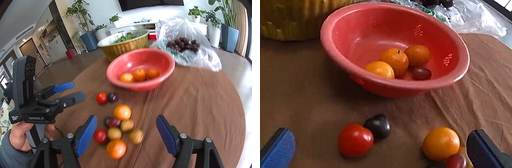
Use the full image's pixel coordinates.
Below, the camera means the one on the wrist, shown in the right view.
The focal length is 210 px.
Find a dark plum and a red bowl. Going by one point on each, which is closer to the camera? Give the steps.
Dark plum: at (378, 126), depth ≈ 20.3 cm
Red bowl: at (352, 30), depth ≈ 31.5 cm
Compare the depths: 20.3 < 31.5
Closer to the camera: dark plum
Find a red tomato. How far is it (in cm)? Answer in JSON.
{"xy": [355, 140], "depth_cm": 17.9}
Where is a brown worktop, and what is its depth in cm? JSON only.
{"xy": [285, 91], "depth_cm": 23.7}
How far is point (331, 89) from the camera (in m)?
0.255
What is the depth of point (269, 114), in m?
0.208
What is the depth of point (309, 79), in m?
0.259
